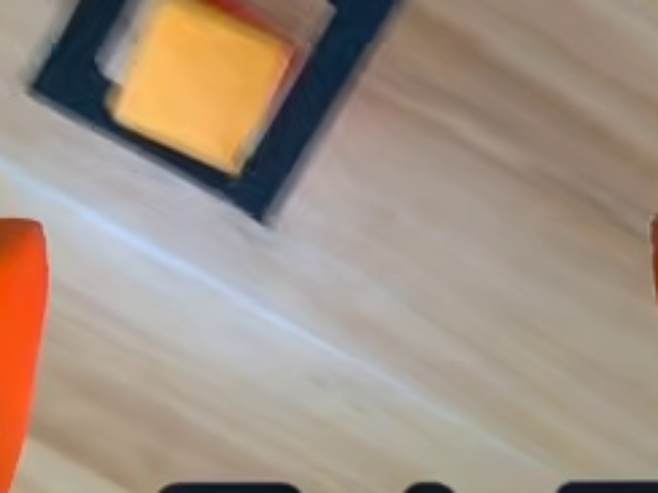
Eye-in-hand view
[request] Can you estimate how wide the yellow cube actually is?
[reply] 4.2 cm
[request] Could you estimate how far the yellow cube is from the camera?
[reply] 30.5 cm
